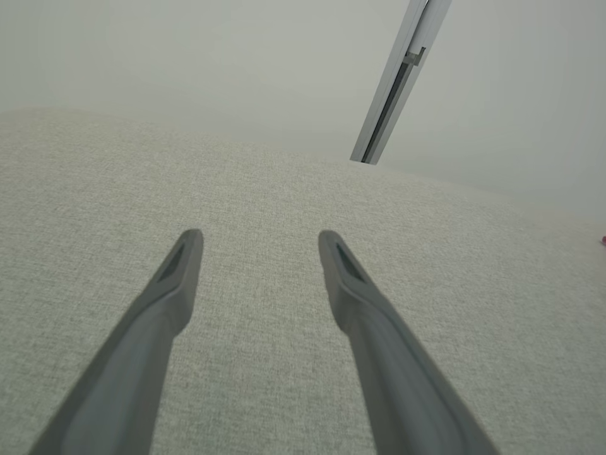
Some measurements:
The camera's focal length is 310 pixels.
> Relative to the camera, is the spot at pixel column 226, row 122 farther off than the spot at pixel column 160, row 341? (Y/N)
Y.
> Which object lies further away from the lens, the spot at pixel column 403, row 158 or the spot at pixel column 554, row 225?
The spot at pixel column 403, row 158.
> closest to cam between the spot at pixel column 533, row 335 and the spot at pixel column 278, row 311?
The spot at pixel column 278, row 311.
